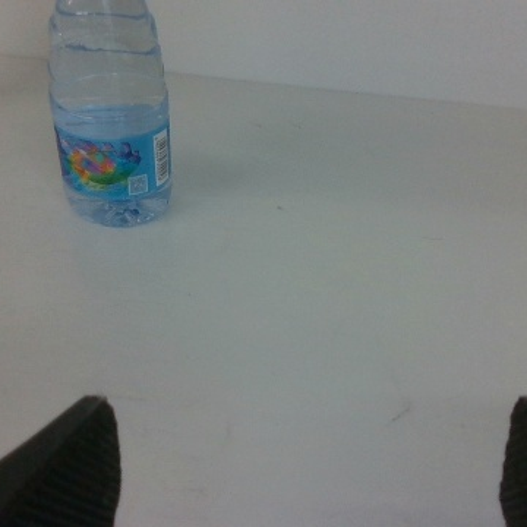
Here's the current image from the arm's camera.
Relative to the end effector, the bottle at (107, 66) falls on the left.
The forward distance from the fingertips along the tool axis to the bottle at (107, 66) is 10.5 in.
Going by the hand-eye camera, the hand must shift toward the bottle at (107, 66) up.
